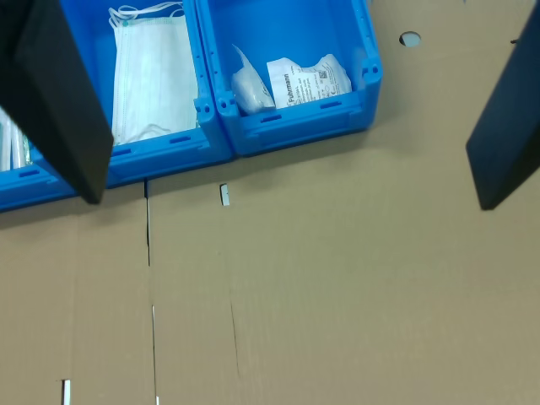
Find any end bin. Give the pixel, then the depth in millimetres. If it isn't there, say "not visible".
(364, 94), 474 mm
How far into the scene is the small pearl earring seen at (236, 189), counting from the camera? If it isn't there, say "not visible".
not visible
